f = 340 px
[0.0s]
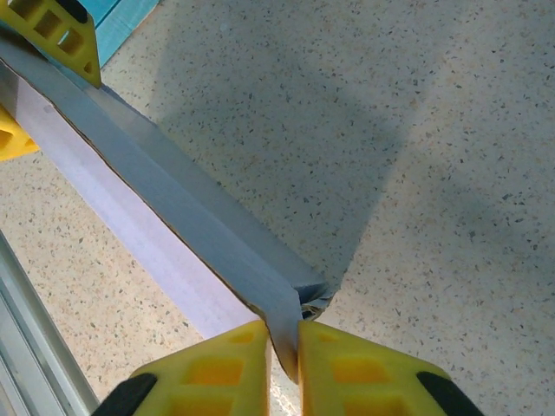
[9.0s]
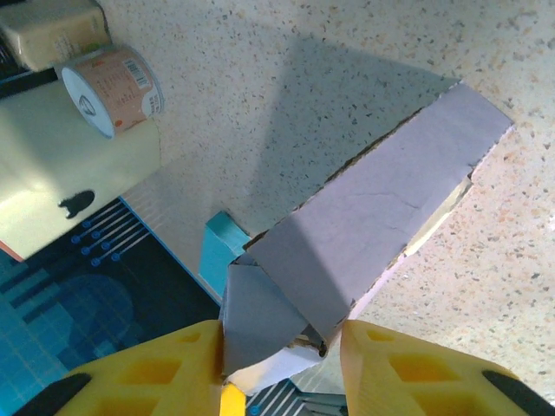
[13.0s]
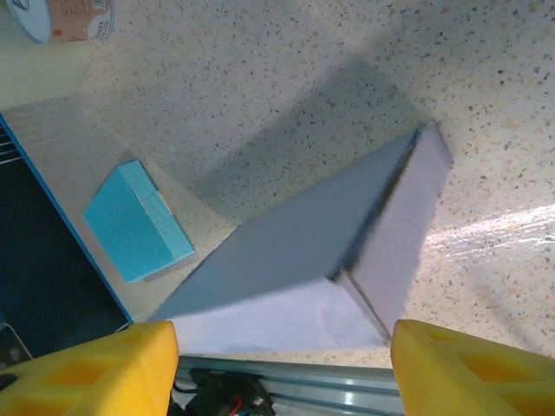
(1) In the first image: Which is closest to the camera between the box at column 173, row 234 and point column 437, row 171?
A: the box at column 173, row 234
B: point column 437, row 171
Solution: A
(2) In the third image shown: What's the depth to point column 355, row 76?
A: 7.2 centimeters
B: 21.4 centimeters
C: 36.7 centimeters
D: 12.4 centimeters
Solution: B
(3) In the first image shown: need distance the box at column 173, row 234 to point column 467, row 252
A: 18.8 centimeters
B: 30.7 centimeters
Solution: A
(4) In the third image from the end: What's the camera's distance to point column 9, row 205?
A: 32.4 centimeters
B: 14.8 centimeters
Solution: A
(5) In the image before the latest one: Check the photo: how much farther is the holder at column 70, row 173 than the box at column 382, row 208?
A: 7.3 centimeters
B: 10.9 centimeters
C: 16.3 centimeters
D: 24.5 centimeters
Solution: D
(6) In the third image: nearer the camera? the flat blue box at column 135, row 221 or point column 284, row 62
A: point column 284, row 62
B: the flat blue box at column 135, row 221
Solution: A
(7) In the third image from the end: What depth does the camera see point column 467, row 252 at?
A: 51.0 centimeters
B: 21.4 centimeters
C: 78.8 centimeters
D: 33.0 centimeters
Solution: B
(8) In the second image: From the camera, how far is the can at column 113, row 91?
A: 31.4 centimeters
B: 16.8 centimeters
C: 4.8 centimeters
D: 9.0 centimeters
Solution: A
